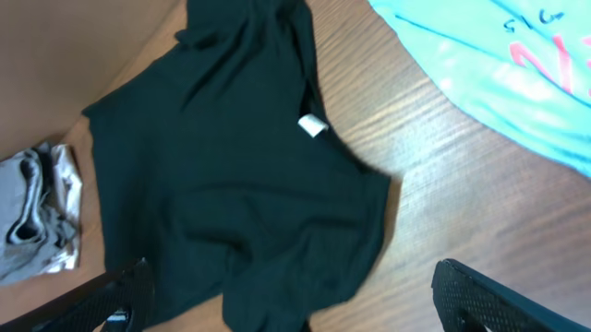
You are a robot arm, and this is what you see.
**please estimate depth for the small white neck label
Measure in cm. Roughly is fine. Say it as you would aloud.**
thirty-five centimetres

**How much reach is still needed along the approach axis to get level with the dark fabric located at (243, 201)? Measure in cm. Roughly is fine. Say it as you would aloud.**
thirty centimetres

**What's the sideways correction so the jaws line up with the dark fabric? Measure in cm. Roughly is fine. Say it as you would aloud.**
left by seven centimetres

